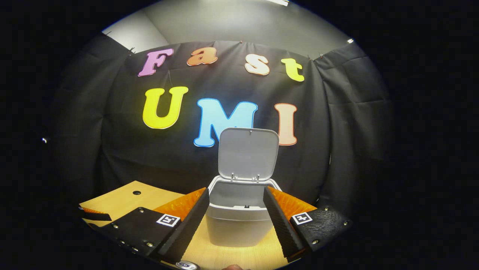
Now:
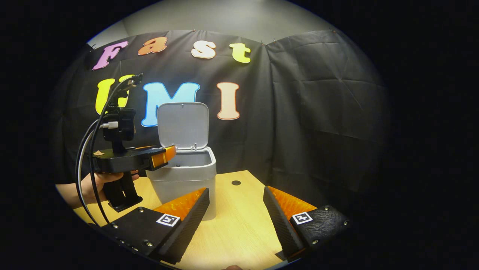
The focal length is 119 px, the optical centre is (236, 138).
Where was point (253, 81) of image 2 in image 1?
[309, 102]
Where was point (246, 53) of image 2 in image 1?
[299, 70]
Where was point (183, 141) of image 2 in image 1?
[245, 171]
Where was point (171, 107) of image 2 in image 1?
[238, 133]
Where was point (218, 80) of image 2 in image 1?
[275, 101]
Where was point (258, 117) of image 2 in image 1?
[315, 142]
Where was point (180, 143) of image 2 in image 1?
[242, 173]
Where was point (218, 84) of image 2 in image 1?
[276, 106]
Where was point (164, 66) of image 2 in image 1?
[218, 80]
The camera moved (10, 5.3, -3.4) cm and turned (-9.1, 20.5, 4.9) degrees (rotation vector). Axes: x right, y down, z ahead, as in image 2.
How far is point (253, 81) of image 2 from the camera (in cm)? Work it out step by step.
Match in image 1: (309, 102)
Lens distortion: too large to triangulate
Estimated depth: about 83.2 cm
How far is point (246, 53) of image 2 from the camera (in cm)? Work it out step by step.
Match in image 1: (299, 70)
Lens distortion: too large to triangulate
Estimated depth: about 77.6 cm
